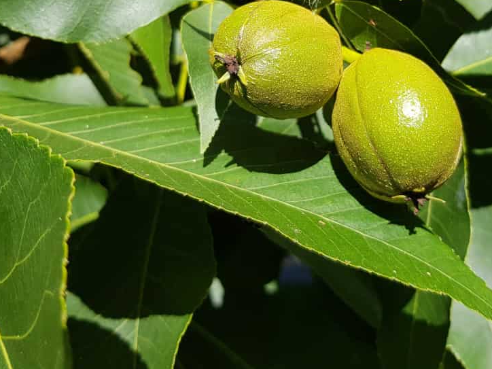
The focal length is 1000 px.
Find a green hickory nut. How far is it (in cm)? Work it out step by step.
Position in the image: (396, 127)
Edge pixels: (372, 50), (420, 204)
Apparent size = sqrt((420 - 372)^2 + (204 - 50)^2) = 161 px
Physical size: about 3.4 cm
Distance = focal length * physical size / apparent size = 1000 * 3.4 / 161 = 21.1 cm
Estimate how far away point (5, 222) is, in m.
0.21
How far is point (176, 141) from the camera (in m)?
0.24
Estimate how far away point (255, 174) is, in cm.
22.9
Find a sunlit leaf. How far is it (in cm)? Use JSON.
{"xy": [257, 197], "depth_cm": 22.2}
